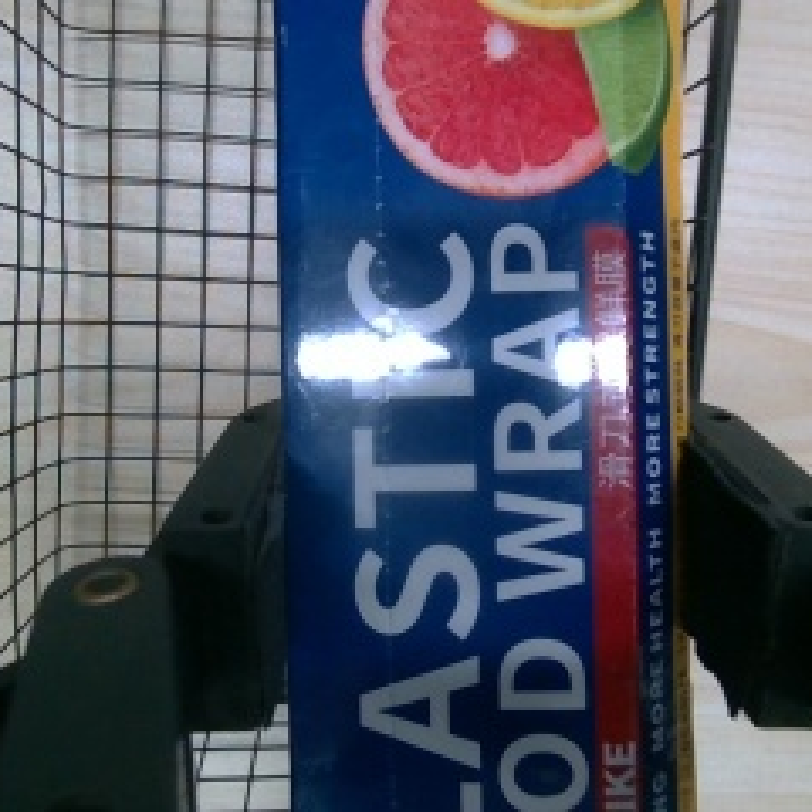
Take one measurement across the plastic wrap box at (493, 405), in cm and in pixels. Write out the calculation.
Actual span ≈ 3.9 cm
Endpoints: (285, 405), (681, 405)
Span in the image = 681 − 285 = 396 px
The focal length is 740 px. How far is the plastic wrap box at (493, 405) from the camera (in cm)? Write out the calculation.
Distance from the camera = focal length × actual span ÷ span in the image = 740 × 3.9 ÷ 396 = 7.3 cm
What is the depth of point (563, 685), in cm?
7.1
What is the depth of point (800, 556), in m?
0.066
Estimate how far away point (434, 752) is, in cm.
7.1
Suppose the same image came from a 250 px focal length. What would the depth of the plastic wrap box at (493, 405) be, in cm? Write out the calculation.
Distance from the camera = focal length × actual span ÷ span in the image = 250 × 3.9 ÷ 396 = 2.5 cm
